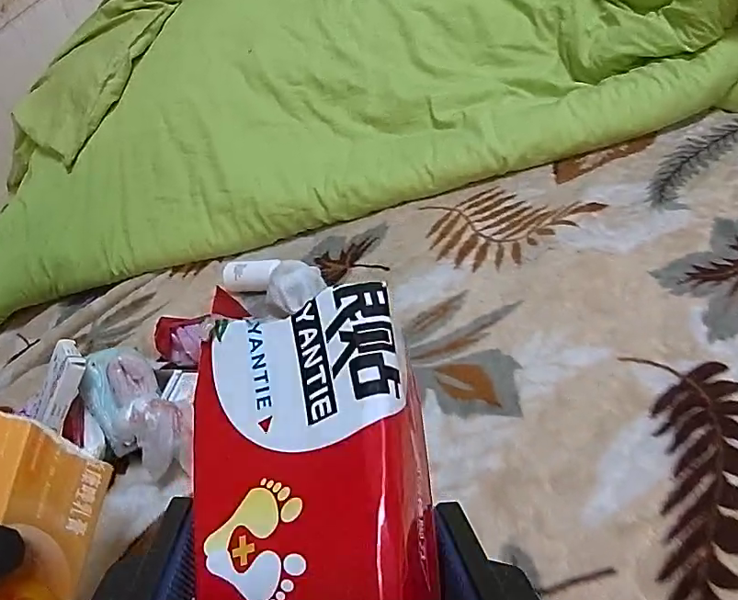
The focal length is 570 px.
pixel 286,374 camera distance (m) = 0.111
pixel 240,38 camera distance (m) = 0.675
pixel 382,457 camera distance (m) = 0.095
